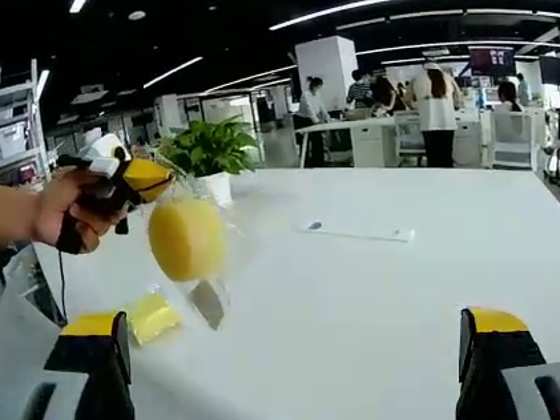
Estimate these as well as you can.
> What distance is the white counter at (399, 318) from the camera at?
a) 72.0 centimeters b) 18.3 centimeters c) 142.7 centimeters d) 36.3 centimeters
d) 36.3 centimeters
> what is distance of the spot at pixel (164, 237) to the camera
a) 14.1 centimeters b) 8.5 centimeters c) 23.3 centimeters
c) 23.3 centimeters
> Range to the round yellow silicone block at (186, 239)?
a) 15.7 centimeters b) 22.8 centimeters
b) 22.8 centimeters
